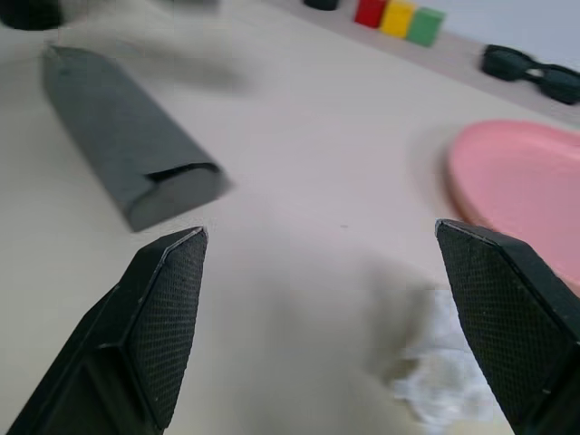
I need to know which of pixel (506, 411) and pixel (91, 175) is farther from the camera.

Pixel (91, 175)

Please compute the straight-line distance between pixel (80, 155) and pixel (521, 79). No need to be exact.

537 mm

Quick one: depth of pixel (430, 401)? No need to be exact.

153 mm

What distance is there between pixel (91, 175) and pixel (416, 159)? No need to be exact.

243 mm

Judging from the image, how far is pixel (50, 85) from pixel (506, 411)? No need to be exact.

316 mm

